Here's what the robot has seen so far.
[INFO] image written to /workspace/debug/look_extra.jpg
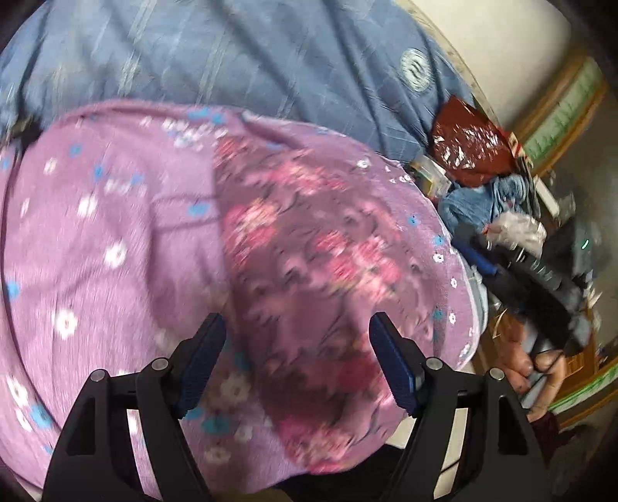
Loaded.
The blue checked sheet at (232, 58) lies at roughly 24.8 cm from the camera.
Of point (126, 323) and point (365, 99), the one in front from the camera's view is point (126, 323).
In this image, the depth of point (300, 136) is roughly 37.5 cm.
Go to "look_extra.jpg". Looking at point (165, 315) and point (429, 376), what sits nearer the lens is point (429, 376).
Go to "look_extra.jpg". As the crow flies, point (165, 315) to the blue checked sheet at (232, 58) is 33.9 cm.
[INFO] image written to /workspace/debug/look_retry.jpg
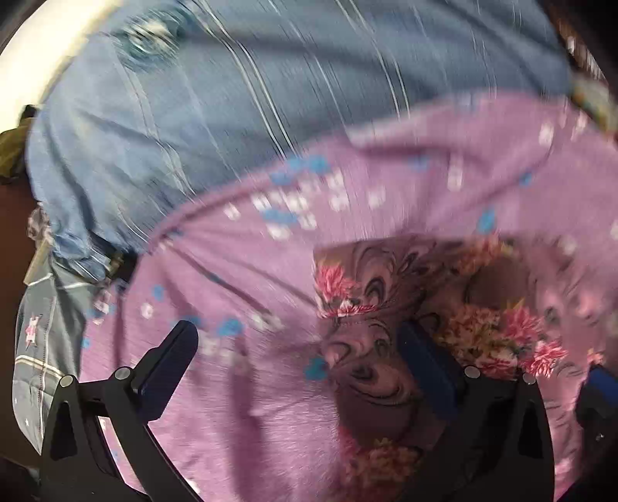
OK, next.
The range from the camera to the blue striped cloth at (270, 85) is 22.3 cm.
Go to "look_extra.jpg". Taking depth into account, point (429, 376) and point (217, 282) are 17.4 cm apart.
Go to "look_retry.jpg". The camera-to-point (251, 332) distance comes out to 17.2 cm.
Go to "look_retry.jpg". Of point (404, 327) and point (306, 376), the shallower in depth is point (404, 327).
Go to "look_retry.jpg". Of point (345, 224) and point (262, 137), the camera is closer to point (345, 224).
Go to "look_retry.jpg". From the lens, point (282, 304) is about 17.5 cm away.
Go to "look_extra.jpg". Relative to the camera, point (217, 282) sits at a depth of 19.6 cm.
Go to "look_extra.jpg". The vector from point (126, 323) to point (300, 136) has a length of 37.0 cm.
